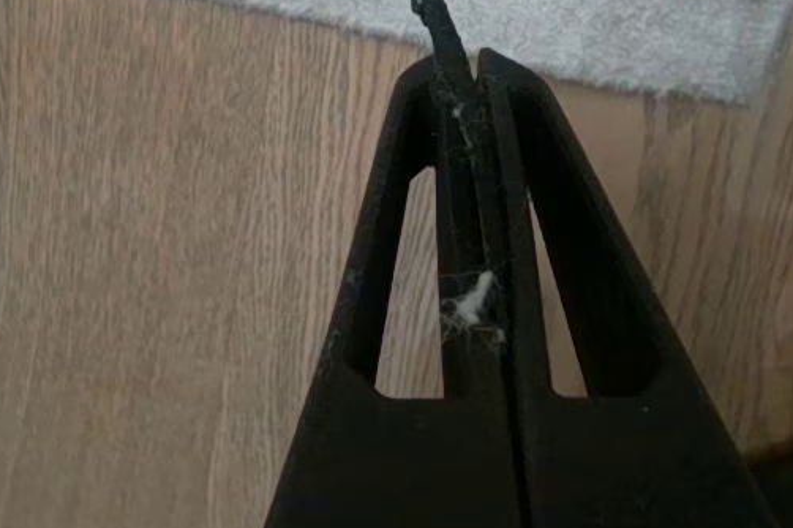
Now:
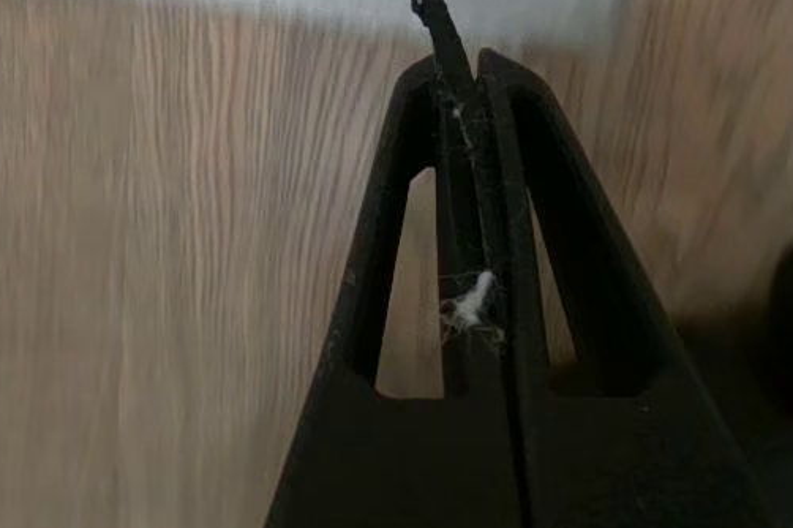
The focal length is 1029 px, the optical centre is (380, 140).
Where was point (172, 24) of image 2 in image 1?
[313, 50]
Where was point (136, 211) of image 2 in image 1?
[254, 249]
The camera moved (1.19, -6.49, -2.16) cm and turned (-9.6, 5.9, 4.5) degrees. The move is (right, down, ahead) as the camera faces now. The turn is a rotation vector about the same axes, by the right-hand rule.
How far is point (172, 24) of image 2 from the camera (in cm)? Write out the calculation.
Match in image 1: (313, 50)
Lens distortion: small
Corrected for the turn = (313, 50) rotated by (9.6, -5.9, -4.5) degrees = (188, -120)
Parallax in y = -120 - 24 = -144 px
Pixels from centre = -120 - 140 = -260 px
Depth = (focal length * move down - pixels from centre * move ahead) / parallax = (1029 * (-6.49) - (-260) * (-2.16)) / (-144) = (-6678.21 - 561.6) / (-144) = -7239.81 / (-144) = 50.3 cm
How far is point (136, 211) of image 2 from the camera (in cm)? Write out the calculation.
Match in image 1: (254, 249)
Lens distortion: small
Corrected for the turn = (254, 249) rotated by (9.6, -5.9, -4.5) degrees = (148, 90)
Parallax in y = 90 - 211 = -121 px
Pixels from centre = 90 - 140 = -50 px
Depth = (focal length * move down - pixels from centre * move ahead) / parallax = (1029 * (-6.49) - (-50) * (-2.16)) / (-121) = (-6678.21 - 108) / (-121) = -6786.21 / (-121) = 56.1 cm
